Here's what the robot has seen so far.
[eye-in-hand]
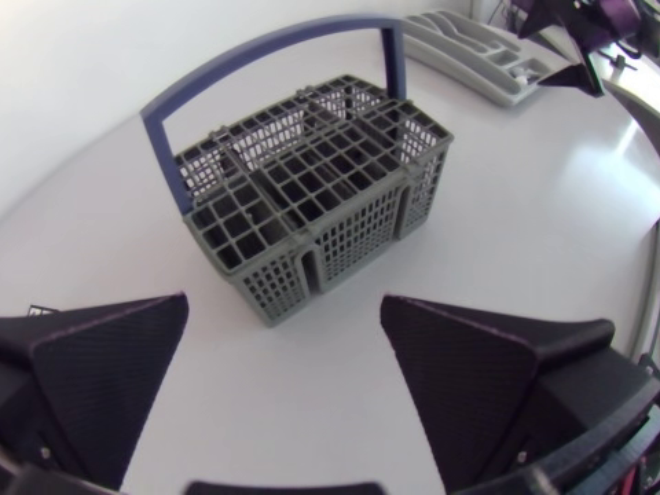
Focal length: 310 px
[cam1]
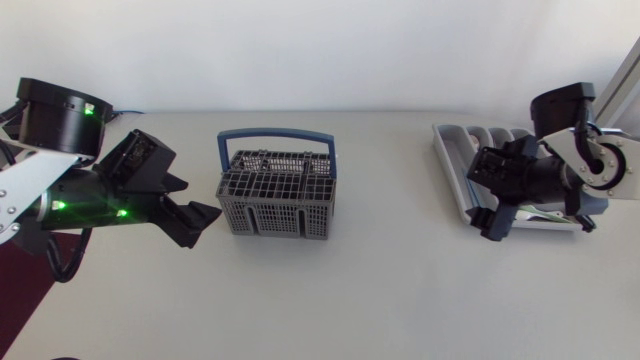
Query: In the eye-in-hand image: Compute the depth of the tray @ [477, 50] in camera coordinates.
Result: 52.1 centimeters
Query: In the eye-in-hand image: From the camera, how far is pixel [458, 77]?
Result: 48.8 centimeters
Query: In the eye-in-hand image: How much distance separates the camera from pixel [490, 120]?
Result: 43.8 centimeters
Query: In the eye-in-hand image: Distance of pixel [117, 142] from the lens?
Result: 48.1 centimeters
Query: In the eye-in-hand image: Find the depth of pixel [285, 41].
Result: 16.3 centimeters
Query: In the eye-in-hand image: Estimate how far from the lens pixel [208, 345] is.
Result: 28.1 centimeters
